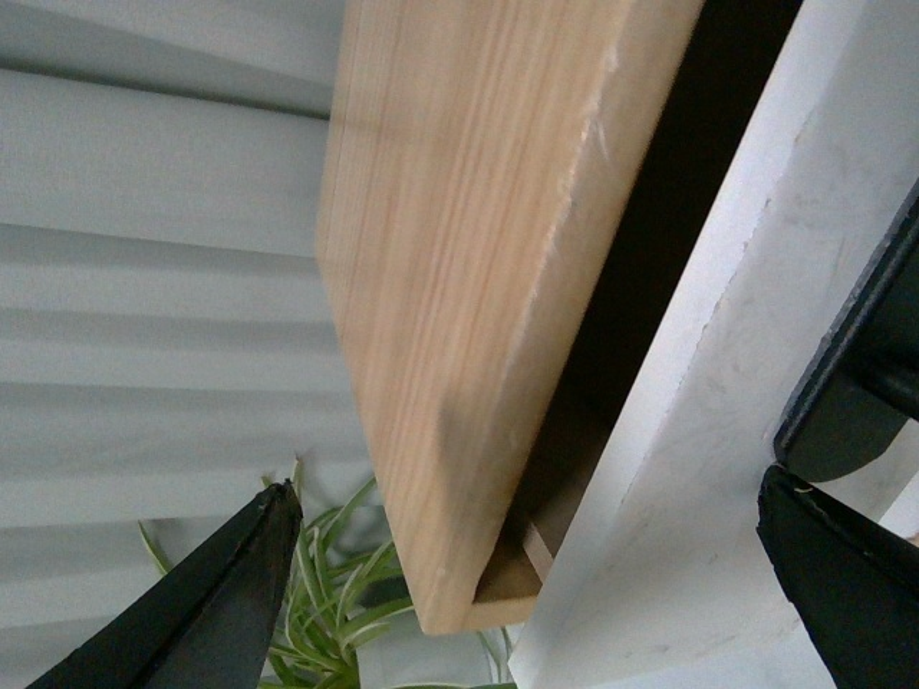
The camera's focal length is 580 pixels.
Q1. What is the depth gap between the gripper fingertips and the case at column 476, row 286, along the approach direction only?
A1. 36 mm.

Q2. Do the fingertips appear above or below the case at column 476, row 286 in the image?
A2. Below.

